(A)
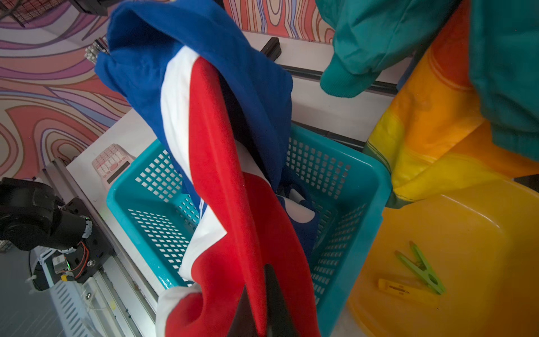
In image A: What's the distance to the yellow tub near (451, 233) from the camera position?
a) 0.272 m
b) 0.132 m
a)
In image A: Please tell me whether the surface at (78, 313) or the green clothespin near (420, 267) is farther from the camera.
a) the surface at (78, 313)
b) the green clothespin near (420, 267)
a)
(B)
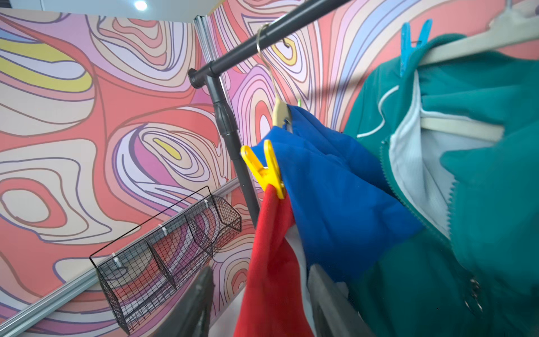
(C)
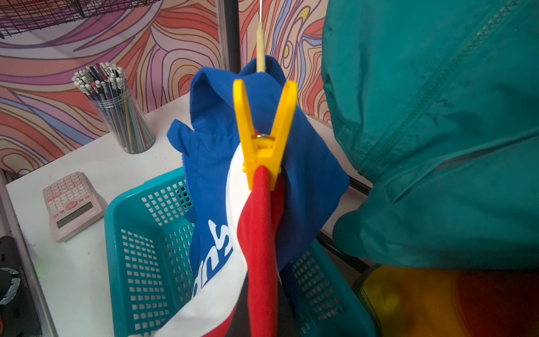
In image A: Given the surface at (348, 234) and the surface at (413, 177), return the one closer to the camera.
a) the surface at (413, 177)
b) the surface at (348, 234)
a)
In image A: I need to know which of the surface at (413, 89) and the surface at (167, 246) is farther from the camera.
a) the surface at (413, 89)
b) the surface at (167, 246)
b)
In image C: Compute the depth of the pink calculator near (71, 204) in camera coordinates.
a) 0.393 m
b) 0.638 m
a)
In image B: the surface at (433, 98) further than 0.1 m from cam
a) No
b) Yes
b)
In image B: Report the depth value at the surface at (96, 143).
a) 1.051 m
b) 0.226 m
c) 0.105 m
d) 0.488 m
d)
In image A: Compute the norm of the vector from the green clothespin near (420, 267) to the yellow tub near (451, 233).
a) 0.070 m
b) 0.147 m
a)
